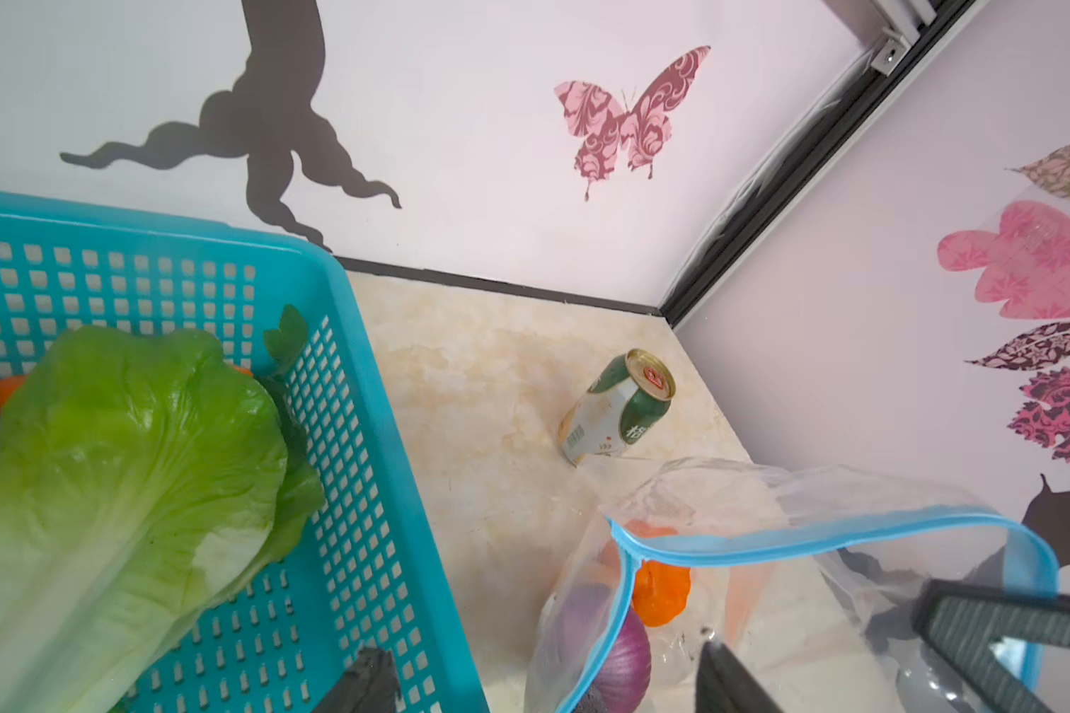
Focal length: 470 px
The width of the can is 61 mm.
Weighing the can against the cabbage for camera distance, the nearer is the cabbage.
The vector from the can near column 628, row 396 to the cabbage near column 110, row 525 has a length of 330 mm.
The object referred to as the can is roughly 120 mm long.
